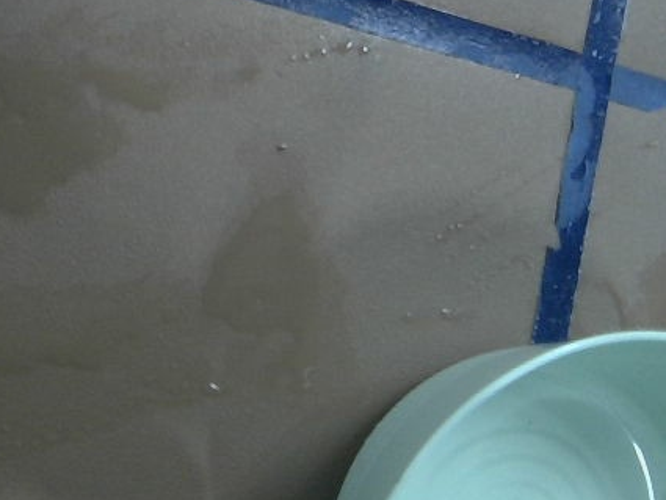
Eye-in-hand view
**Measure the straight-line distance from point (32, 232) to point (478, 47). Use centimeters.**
11.4

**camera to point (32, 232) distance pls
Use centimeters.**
15.2

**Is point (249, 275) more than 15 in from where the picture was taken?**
Nope

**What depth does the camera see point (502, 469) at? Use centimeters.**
18.2

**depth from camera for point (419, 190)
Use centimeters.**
17.8

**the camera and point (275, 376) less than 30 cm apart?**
Yep

